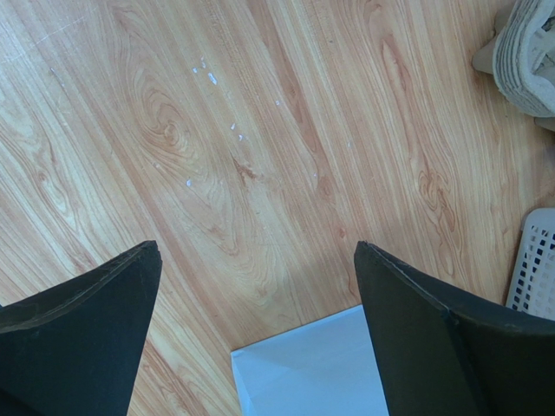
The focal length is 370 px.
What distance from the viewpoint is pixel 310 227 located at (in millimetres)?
335

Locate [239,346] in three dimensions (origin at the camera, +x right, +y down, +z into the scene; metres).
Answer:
(-0.035, 0.127, 0.342)

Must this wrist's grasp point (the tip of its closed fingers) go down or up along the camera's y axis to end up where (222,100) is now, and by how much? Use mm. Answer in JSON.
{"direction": "up", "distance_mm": 97}

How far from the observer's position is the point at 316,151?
31.8 cm

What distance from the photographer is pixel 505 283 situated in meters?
0.45

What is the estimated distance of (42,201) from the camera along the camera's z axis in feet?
0.82

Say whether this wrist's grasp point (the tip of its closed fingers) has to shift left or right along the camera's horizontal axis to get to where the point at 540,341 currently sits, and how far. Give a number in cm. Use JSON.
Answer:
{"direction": "right", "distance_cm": 4.4}

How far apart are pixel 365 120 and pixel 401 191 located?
81 millimetres

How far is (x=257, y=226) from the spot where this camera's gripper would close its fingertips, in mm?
167

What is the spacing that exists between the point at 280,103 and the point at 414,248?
20.5 centimetres

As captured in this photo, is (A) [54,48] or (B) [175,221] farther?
(B) [175,221]

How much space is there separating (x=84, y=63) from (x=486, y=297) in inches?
18.59

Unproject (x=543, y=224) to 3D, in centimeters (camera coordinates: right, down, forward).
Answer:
(27.8, 1.8, 40.2)

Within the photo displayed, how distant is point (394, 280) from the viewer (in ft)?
0.35

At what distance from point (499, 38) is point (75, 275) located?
0.38 m

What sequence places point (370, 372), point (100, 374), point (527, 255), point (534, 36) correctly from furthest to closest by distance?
point (527, 255)
point (534, 36)
point (370, 372)
point (100, 374)

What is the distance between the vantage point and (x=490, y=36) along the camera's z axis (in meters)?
0.35

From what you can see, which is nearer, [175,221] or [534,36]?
[175,221]

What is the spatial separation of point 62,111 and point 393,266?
0.23 meters

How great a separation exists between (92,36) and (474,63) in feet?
1.06

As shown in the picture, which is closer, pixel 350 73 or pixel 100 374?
pixel 100 374

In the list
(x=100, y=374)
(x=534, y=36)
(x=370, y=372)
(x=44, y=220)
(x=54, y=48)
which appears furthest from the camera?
(x=534, y=36)

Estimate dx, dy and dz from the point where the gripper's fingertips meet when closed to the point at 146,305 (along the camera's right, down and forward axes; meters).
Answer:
(-0.038, 0.018, -0.020)

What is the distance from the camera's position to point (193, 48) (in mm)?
261

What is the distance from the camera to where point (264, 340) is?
1.144 ft

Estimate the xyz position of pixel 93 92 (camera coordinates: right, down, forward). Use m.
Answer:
(-0.125, -0.078, 0.246)

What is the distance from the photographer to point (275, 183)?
1.023 feet
